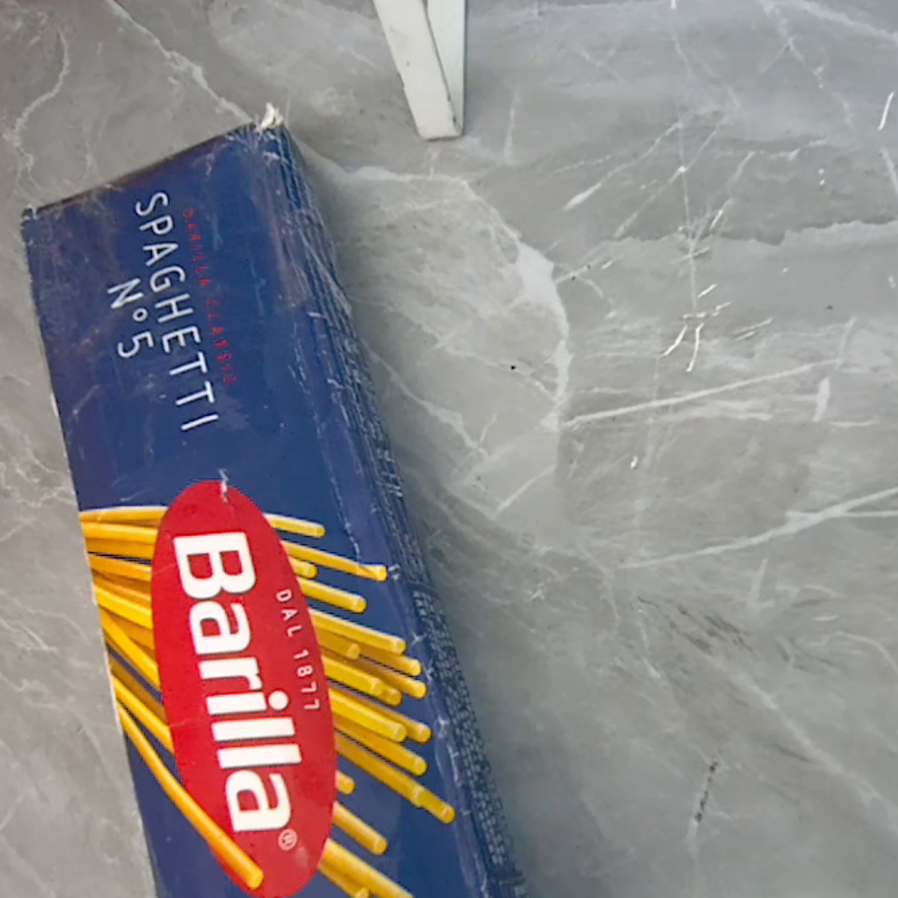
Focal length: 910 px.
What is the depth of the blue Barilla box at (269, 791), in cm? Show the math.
Actual size ≈ 6.7 cm
Edge pixels: (144, 827), (476, 734)
Apparent size = √((476 - 144)² + (827 - 734)²) = 345 px
Distance from the camera = focal length · actual size / apparent size = 910 · 6.7 / 345 = 17.7 cm
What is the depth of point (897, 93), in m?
0.251
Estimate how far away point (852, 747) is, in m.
0.203
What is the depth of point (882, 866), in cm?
19.5
